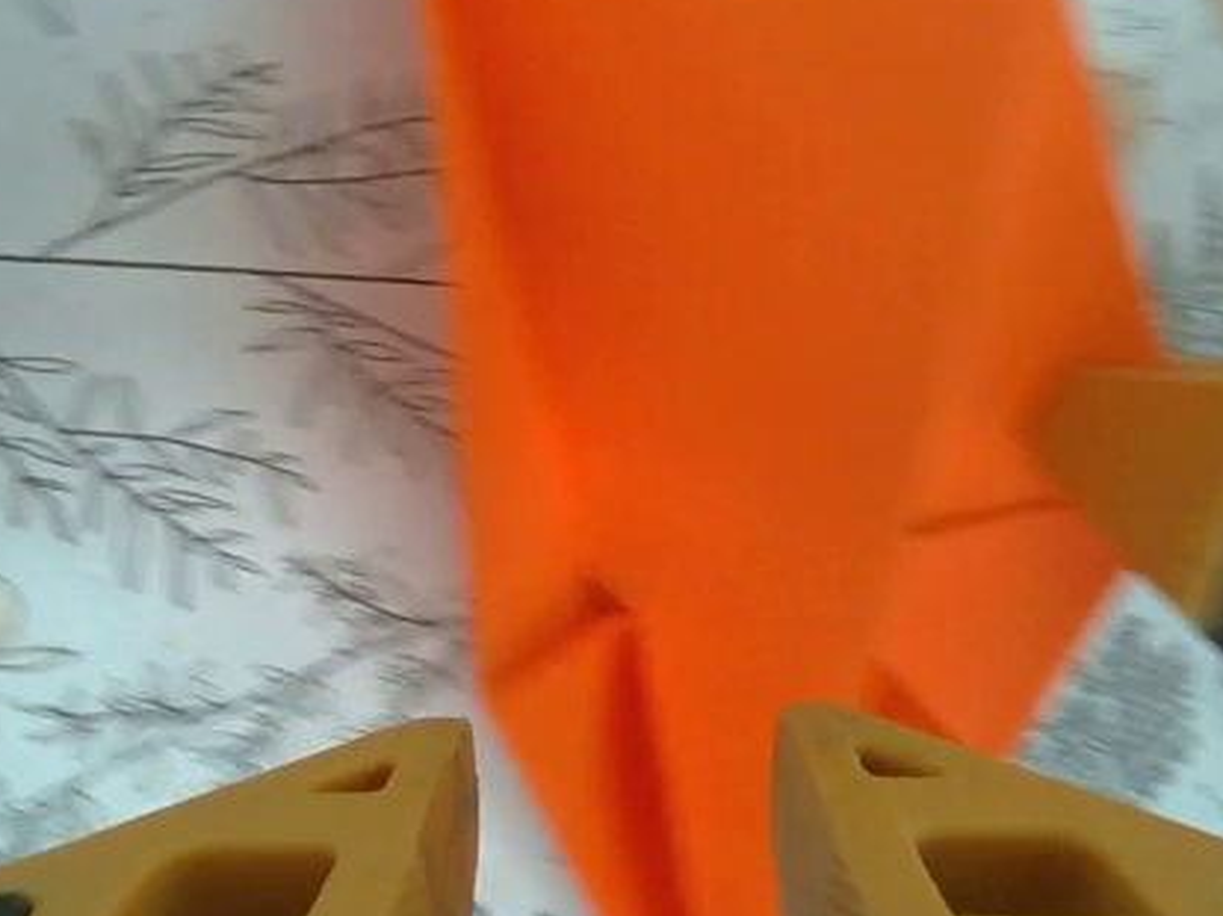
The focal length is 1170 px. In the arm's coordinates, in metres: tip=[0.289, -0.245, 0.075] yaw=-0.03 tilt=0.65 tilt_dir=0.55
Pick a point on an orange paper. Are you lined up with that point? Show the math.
Orange paper: at (787, 237)
Where the gripper would land if lowered straight down: (351, 566)
Gap right in the image: about 0.041 m
Gap up in the image: about 0.041 m
Image right, in the arm's axes = (cos(yaw), sin(yaw)) = (cos(-0.03), sin(-0.03)) = (1.000, -0.030)
Image up, in the arm's axes = (-sin(yaw), cos(yaw)) = (0.030, 1.000)
Move = gap right * image right + gap up * image up = 0.041 * (1.000, -0.030) + 0.041 * (0.030, 1.000) = (0.042, 0.040) m
Target = tip + move = (0.289, -0.245) + (0.042, 0.040) = (0.331, -0.205) m
Length of the move = sqrt(0.042^2 + 0.040^2) = 0.058 m
Lined up (within 0.02 m)? 0.058 >= 0.02, so no
